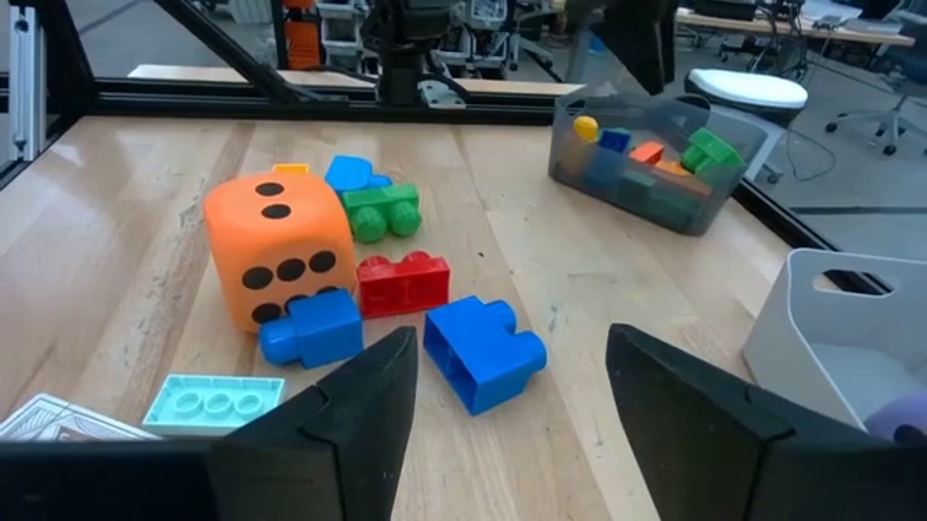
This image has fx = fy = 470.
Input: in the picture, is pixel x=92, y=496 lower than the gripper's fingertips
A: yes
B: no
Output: A: yes
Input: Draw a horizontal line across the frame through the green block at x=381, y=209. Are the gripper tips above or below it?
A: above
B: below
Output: B: below
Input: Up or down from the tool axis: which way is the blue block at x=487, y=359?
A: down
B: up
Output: A: down
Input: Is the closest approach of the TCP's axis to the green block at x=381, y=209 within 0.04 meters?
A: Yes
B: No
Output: B: No
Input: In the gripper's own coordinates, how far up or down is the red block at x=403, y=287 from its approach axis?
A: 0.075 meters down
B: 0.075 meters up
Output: A: 0.075 meters down
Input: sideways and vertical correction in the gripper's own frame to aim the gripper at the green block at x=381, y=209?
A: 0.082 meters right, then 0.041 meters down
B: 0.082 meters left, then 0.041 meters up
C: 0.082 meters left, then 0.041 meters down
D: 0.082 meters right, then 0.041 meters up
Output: C: 0.082 meters left, then 0.041 meters down
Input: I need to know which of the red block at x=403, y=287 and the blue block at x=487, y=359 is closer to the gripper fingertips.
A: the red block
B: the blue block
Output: B: the blue block
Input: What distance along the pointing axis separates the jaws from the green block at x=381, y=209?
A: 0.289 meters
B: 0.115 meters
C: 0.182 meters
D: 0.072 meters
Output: A: 0.289 meters
